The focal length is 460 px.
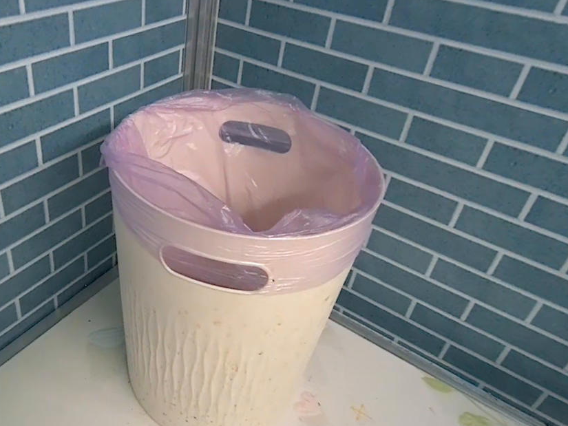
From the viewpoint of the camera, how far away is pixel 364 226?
410 mm

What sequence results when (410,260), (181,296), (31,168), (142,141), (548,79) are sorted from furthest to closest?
(410,260) > (548,79) > (31,168) > (142,141) > (181,296)

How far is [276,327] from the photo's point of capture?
0.419 m

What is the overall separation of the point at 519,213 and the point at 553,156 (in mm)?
72

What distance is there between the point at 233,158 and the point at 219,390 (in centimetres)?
23.5

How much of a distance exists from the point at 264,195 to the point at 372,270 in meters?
0.279

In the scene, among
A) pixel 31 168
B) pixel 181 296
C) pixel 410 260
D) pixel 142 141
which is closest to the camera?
pixel 181 296

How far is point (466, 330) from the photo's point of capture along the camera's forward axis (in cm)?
72.1

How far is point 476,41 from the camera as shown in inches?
22.14

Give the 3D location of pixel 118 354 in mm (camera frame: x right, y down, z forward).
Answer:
(-224, 179, 587)

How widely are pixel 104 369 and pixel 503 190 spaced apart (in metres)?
0.530

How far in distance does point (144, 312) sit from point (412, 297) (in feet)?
1.447

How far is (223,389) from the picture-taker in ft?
1.509

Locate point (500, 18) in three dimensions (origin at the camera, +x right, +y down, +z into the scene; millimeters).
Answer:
(215, -189, 544)

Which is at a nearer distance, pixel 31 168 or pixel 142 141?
pixel 142 141

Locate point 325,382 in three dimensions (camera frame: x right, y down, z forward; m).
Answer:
(0.047, 0.212, 0.638)

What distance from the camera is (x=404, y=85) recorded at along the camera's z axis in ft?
2.010

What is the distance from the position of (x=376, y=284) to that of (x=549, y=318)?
0.210m

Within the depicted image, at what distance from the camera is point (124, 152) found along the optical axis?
388 millimetres

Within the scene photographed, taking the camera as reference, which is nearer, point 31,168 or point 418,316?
point 31,168

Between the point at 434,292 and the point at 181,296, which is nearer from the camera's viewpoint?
the point at 181,296

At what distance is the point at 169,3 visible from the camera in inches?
24.38

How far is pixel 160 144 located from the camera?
18.71 inches
